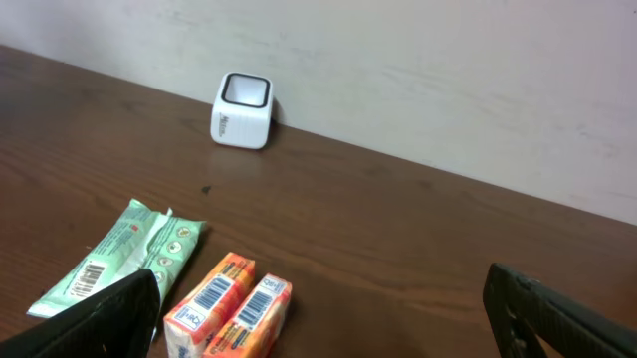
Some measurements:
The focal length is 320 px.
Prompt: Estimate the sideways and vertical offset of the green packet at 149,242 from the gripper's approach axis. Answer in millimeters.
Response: Left: 147 millimeters, down: 98 millimeters.

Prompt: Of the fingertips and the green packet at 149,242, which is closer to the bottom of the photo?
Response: The fingertips.

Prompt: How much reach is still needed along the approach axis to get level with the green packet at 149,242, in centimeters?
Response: 16.1 centimeters.

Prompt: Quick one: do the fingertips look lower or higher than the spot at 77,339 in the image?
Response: Higher.

